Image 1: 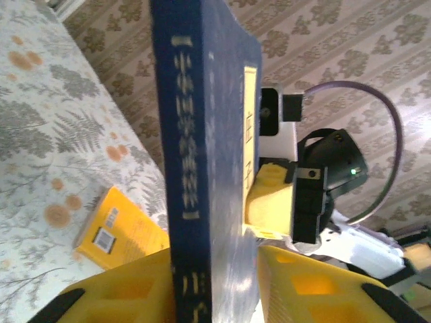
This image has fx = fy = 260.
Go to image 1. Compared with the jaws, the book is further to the left in the image.
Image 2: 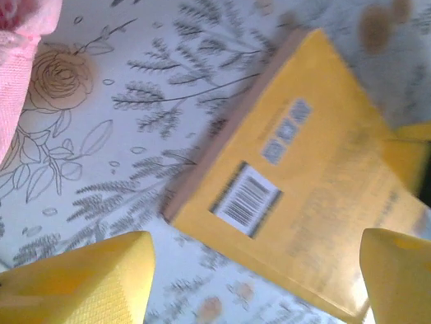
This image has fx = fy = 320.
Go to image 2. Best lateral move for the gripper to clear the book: left.
